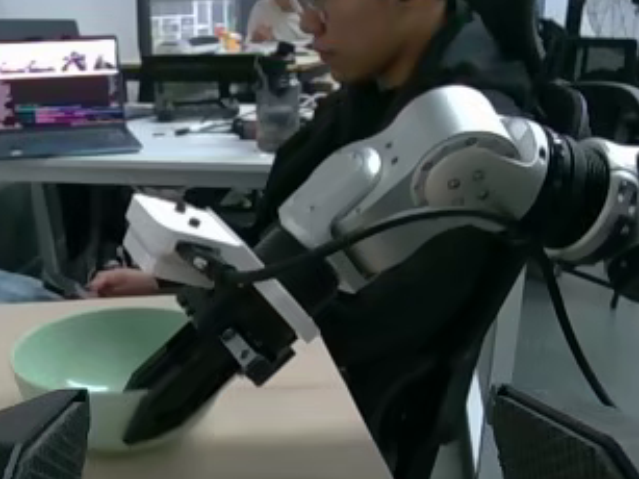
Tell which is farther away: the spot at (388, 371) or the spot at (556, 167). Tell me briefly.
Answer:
The spot at (388, 371) lies farther out.
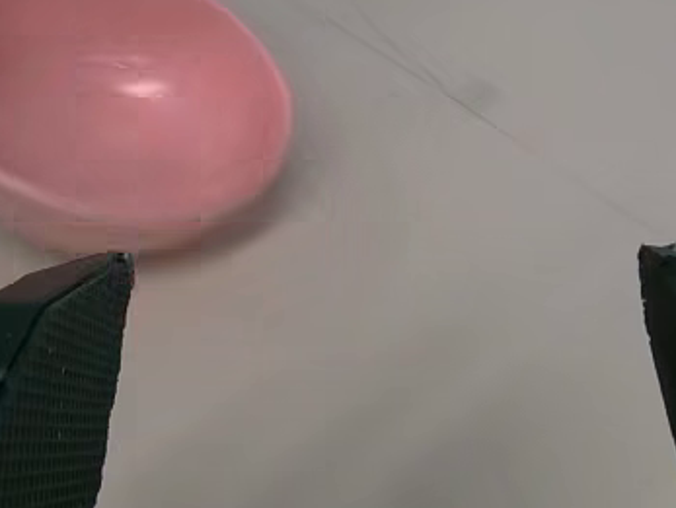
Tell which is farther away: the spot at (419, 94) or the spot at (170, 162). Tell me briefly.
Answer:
The spot at (419, 94) lies farther out.
